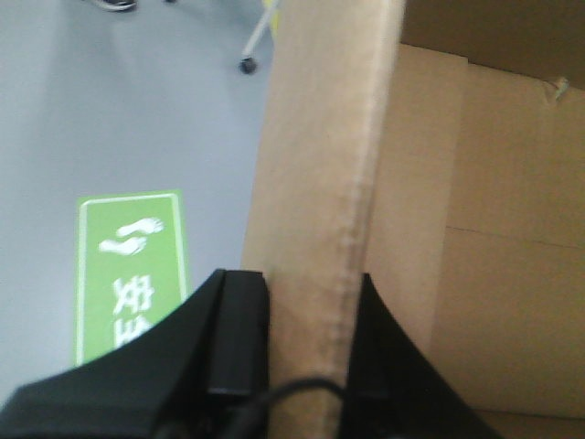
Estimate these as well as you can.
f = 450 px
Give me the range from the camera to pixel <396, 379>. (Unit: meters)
0.076 m
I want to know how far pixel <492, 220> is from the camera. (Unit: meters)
0.338 m
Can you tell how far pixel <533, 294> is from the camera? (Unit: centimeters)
33.7 cm
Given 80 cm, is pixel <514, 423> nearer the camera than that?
yes
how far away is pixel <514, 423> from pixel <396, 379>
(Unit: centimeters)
32.0 cm
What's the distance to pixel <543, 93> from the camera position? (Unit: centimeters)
37.0 cm
